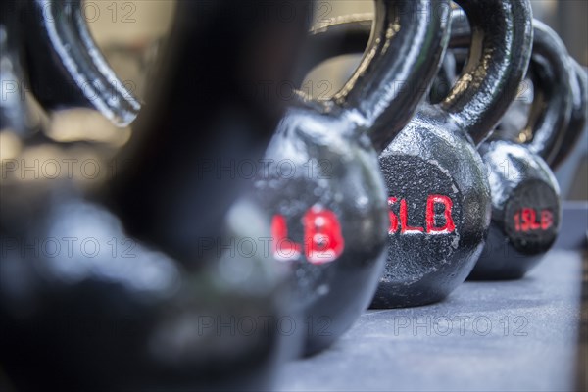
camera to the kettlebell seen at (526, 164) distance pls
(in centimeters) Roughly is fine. ~121 centimeters
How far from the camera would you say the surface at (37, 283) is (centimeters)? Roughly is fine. ~75 centimeters
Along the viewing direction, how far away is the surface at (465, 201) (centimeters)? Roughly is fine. ~104 centimeters
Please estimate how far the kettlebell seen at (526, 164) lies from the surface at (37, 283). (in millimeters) ~559 millimeters
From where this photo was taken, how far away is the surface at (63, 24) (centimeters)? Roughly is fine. ~93 centimeters
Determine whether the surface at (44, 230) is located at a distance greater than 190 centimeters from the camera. No
